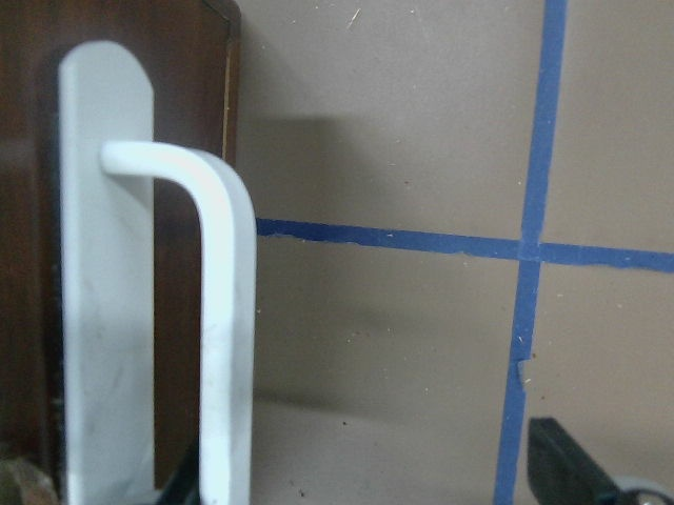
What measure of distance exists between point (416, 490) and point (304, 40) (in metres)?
0.251

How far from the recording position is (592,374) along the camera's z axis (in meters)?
0.238

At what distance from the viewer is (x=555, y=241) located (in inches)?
9.33

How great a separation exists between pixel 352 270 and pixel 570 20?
0.161 m

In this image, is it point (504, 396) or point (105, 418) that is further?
point (504, 396)

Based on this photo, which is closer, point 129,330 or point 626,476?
point 129,330

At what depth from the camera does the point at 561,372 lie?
0.242 m

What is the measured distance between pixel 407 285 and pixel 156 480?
0.146 meters

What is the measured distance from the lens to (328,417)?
0.275 metres

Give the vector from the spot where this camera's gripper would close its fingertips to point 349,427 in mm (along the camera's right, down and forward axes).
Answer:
(-7, 40, 113)

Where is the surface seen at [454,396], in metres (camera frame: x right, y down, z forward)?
(0.059, 0.077, 0.256)

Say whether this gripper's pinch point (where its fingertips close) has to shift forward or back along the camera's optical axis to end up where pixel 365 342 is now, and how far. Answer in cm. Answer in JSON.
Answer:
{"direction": "forward", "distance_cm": 10.6}

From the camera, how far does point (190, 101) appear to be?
0.724ft

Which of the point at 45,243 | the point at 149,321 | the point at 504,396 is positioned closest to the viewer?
the point at 45,243

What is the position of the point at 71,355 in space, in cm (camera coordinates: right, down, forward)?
(-6.9, 2.7, 12.3)

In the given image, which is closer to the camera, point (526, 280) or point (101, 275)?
point (101, 275)

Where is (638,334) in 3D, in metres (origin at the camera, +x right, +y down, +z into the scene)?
(0.141, 0.040, 0.231)

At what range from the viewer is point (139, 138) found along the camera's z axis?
0.138 m

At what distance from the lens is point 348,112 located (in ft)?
0.843

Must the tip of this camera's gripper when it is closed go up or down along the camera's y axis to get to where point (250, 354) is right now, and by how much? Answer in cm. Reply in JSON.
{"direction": "up", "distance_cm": 3.3}

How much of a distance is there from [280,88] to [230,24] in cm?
4.1

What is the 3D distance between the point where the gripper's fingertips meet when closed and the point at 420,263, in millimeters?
113

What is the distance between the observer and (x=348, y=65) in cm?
25.5

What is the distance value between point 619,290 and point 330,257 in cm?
14.4

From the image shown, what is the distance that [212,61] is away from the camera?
0.240m

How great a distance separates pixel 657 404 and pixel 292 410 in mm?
187

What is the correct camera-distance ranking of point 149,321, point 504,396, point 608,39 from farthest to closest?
point 504,396 → point 608,39 → point 149,321
